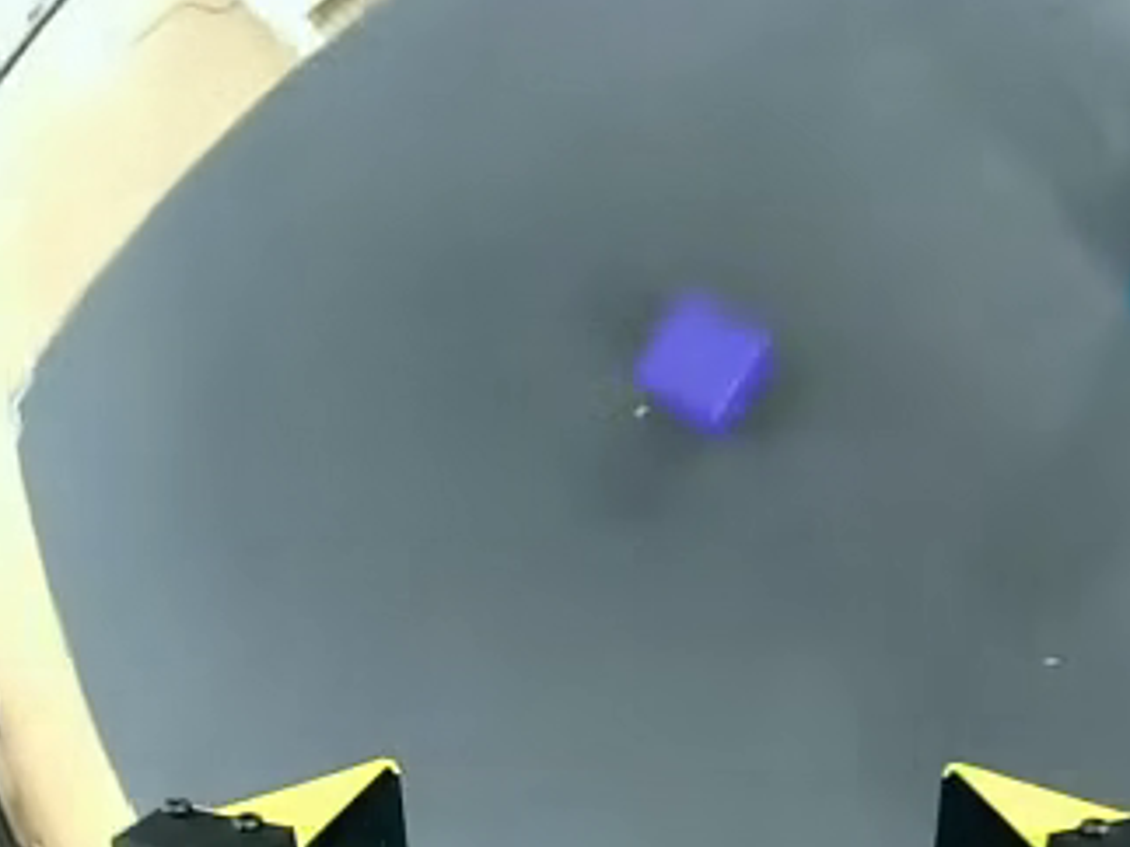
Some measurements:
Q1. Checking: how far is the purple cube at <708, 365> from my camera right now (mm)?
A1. 214 millimeters.

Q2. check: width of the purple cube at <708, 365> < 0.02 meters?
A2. No.

